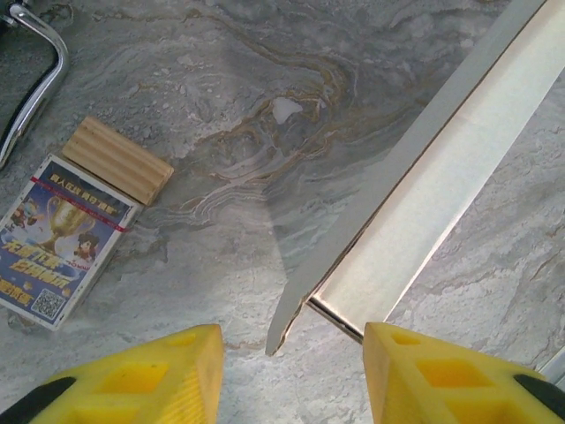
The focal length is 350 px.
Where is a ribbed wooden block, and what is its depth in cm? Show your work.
Location: (117, 160)
Edge pixels: (73, 133), (162, 188)
Apparent size = √((162 - 73)² + (188 - 133)²) = 105 px
True size ≈ 6.2 cm
Distance = focal length × true size / apparent size = 350 × 6.2 / 105 = 20.7 cm
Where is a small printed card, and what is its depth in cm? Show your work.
Location: (57, 238)
Edge pixels: (11, 309), (93, 177)
Apparent size = √((93 - 11)² + (309 - 177)²) = 155 px
True size ≈ 8.9 cm
Distance = focal length × true size / apparent size = 350 × 8.9 / 155 = 20.1 cm
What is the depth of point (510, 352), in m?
0.280
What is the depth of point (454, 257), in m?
0.273
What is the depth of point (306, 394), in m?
0.247
